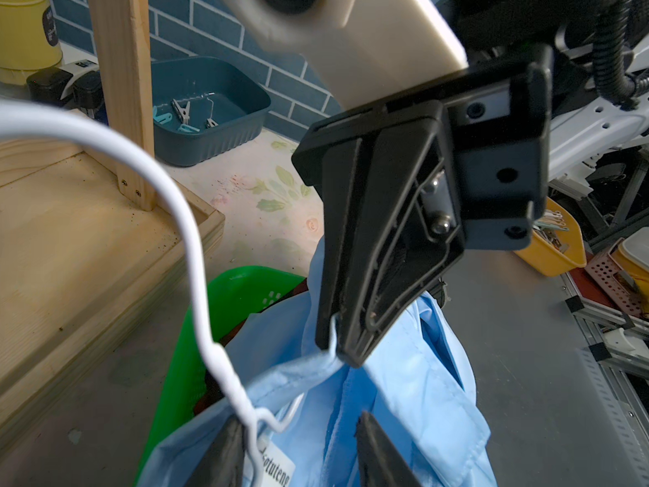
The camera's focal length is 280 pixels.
[request] Is the spot at x=593, y=143 nearer the camera than the spot at x=231, y=442, or is it the reverse?
[A] the spot at x=593, y=143 [B] the spot at x=231, y=442
[reply] [B] the spot at x=231, y=442
[request] Is the spot at x=593, y=411 nearer the camera than the spot at x=108, y=244, or is it the reverse?
[A] the spot at x=108, y=244 [B] the spot at x=593, y=411
[reply] [A] the spot at x=108, y=244
[request] Is the spot at x=490, y=22 nearer the camera than the spot at x=119, y=303, or is it the reverse?
[A] the spot at x=119, y=303 [B] the spot at x=490, y=22
[reply] [B] the spot at x=490, y=22
[request] Estimate depth: the spot at x=128, y=427.
[A] 23 cm [B] 41 cm
[reply] [A] 23 cm
